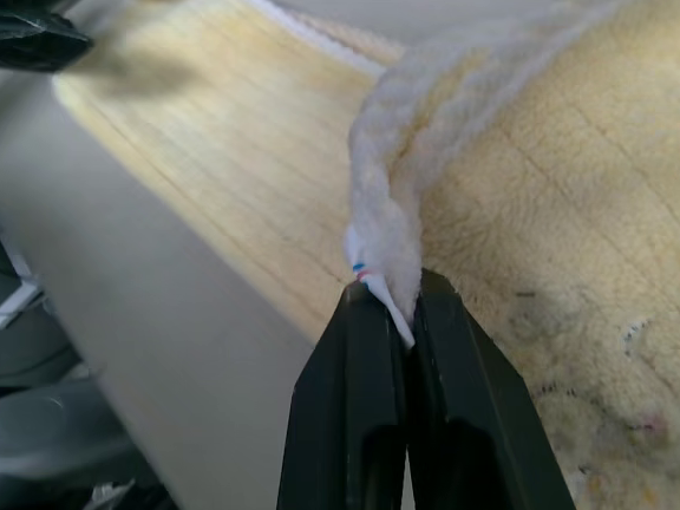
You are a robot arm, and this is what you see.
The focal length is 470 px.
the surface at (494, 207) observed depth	4 inches
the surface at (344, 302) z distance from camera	3 inches
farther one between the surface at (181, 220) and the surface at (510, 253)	the surface at (181, 220)
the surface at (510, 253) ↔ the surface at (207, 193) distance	6 inches
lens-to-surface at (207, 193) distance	8 inches
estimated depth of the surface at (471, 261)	4 inches
